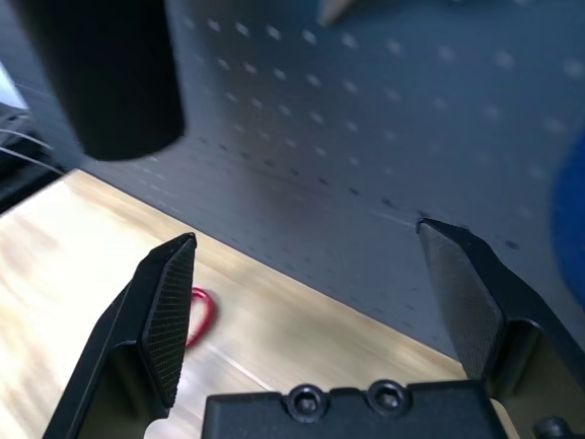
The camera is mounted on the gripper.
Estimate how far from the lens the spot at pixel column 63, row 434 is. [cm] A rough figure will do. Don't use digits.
Seven centimetres
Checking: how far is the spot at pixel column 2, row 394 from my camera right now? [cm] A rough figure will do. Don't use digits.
Thirty-four centimetres
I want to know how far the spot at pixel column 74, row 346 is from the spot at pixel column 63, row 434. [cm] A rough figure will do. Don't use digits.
Thirty-five centimetres
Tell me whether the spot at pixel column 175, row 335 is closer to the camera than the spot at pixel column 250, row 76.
Yes
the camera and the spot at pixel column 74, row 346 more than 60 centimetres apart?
No
